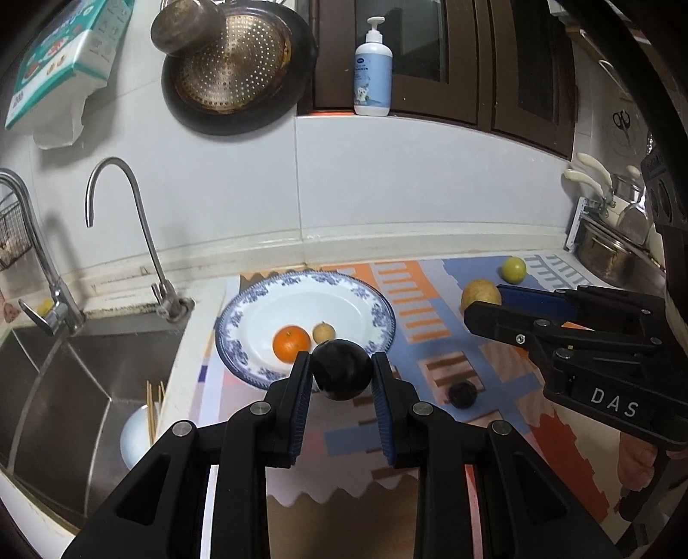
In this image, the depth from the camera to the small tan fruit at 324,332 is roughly 0.28 m.
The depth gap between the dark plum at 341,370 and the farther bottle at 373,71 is 0.19 m.
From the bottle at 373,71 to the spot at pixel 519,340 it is 0.41 m.
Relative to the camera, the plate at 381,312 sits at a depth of 0.33 m.
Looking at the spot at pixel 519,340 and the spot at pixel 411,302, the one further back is the spot at pixel 411,302.
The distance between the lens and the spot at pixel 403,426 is 0.07 m.
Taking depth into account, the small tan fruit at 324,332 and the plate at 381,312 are 0.08 m apart.
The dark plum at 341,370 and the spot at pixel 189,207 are 0.39 m apart.
